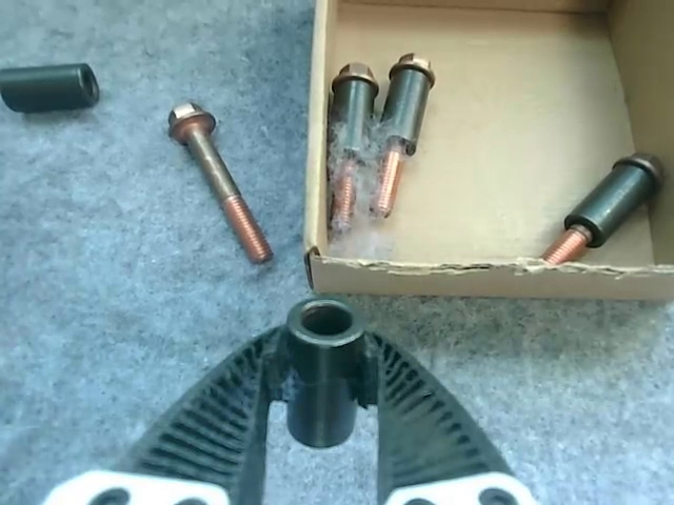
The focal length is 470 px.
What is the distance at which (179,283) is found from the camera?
0.189 m

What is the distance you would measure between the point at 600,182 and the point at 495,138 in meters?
0.048

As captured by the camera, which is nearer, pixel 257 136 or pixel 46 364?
pixel 46 364

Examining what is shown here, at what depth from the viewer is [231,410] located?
0.306 ft

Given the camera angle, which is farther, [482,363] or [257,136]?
[257,136]

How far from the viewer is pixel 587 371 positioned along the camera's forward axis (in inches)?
7.35

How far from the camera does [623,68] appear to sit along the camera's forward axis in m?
0.229

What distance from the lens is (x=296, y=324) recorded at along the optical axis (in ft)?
0.362

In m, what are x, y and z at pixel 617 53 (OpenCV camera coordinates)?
(0.132, -0.098, 0.234)

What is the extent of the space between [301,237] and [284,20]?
0.380ft

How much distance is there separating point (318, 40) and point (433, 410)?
13.2 centimetres

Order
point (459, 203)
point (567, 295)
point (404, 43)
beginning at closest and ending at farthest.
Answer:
point (567, 295) → point (459, 203) → point (404, 43)

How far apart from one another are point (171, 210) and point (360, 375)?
12.4 centimetres

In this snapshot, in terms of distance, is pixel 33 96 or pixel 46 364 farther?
pixel 33 96

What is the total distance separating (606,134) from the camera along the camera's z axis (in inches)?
8.73

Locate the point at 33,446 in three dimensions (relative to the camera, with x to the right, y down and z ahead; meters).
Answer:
(-0.112, 0.068, 0.167)

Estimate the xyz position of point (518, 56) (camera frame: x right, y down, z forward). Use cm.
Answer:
(8.3, -9.7, 23.4)

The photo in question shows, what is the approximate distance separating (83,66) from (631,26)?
24.9cm

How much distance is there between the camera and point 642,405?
0.183 m

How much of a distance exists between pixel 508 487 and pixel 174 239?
0.160 meters

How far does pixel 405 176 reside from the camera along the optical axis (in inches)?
8.23

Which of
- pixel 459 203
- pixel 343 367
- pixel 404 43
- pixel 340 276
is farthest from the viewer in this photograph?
pixel 404 43

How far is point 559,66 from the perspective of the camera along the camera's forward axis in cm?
23.3
